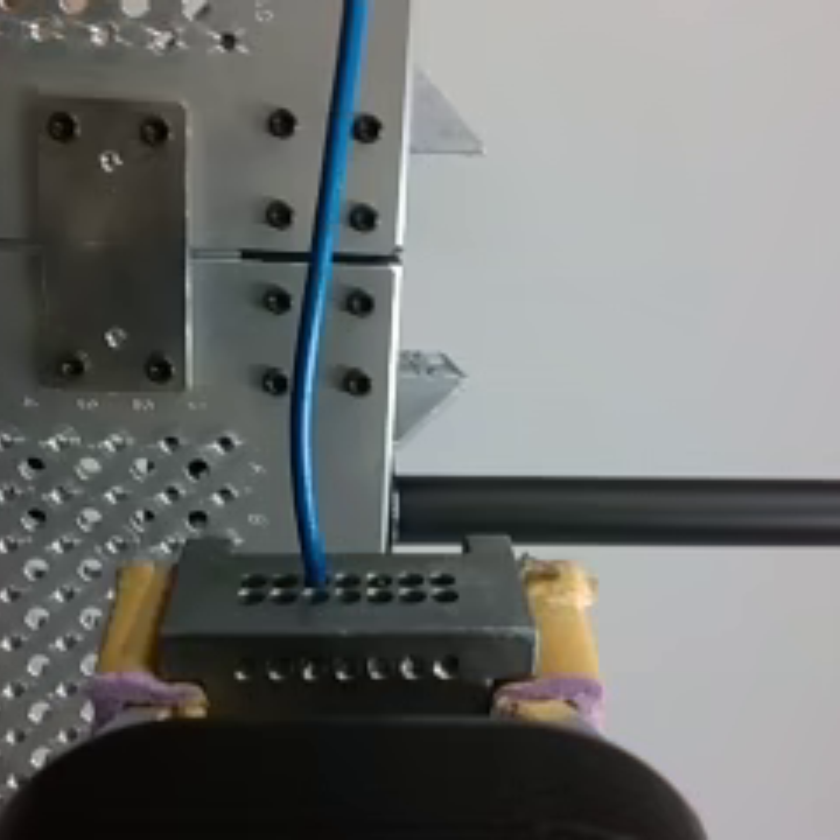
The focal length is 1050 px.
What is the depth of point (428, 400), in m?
0.415
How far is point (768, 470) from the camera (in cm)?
46.6
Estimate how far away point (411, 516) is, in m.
0.444
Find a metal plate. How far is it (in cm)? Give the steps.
Location: (106, 246)
Opposite edges: (108, 99), (108, 390)
Size in pixels = 390 - 99 = 291 px
True size ≈ 9.9 cm
Distance from the camera = focal length * true size / size in pixels = 1050 * 9.9 / 291 = 35.7 cm
